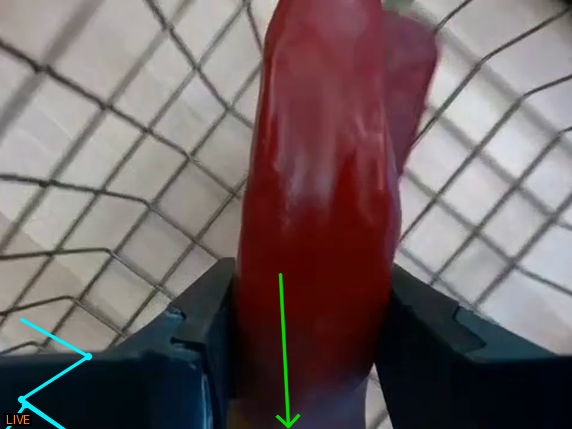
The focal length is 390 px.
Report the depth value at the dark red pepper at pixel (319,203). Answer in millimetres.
77 millimetres.
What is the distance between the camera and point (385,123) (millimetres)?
79 millimetres.
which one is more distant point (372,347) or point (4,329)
Point (4,329).
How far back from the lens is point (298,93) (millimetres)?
75 millimetres.
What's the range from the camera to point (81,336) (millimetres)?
181 millimetres.
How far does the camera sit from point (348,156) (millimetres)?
76 millimetres.
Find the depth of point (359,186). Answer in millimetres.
77 millimetres.
